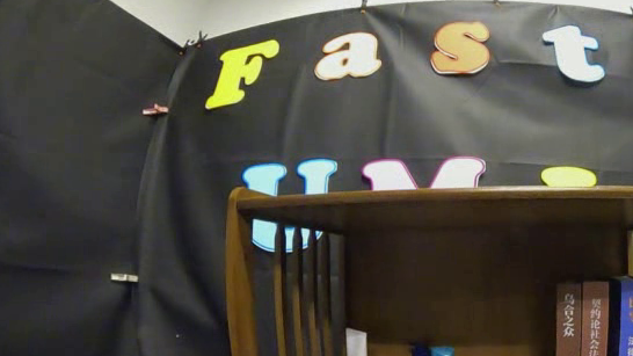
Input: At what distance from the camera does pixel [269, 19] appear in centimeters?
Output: 160.4 centimetres
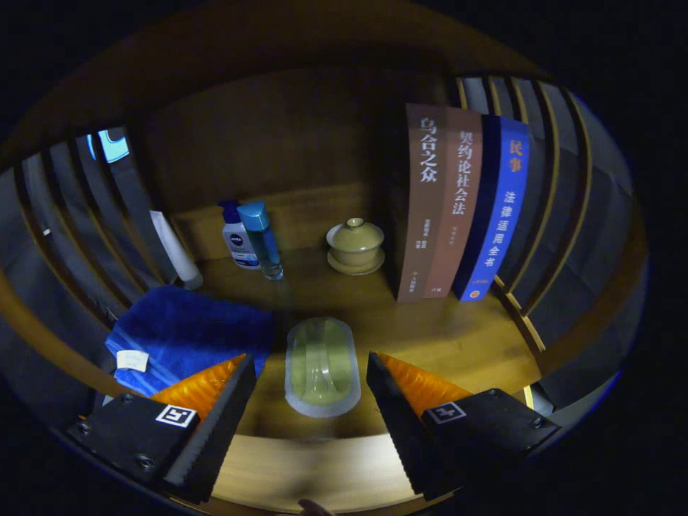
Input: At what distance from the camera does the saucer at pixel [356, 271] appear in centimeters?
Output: 34.5 centimetres
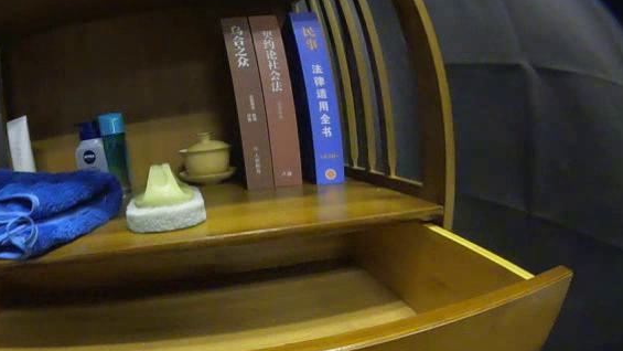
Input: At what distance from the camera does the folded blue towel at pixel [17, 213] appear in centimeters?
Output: 23.8 centimetres
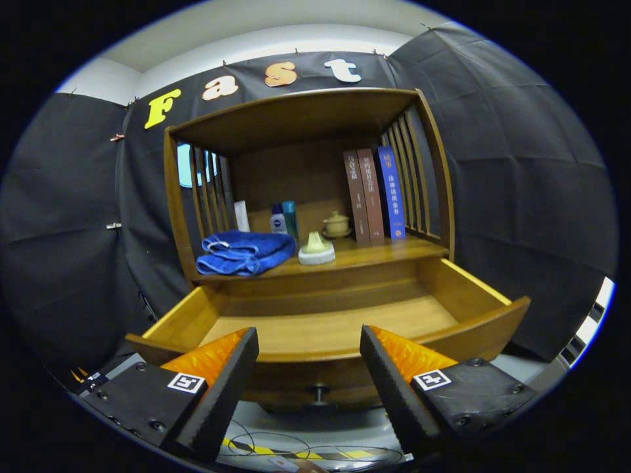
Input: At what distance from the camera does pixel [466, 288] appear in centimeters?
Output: 27.5 centimetres
